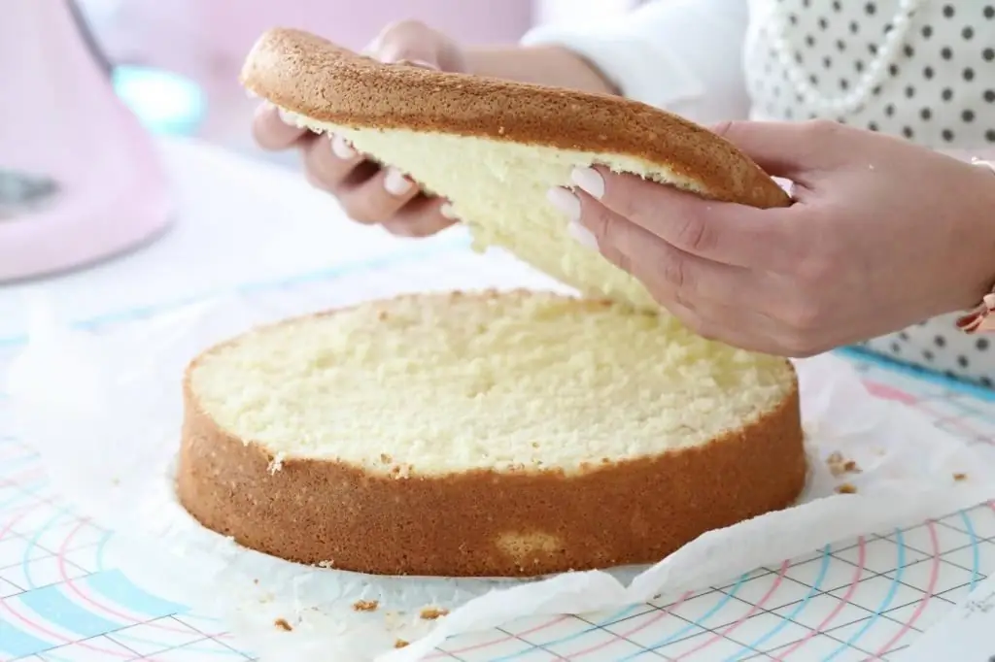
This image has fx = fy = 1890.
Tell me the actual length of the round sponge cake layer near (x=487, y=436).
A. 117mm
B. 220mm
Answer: B
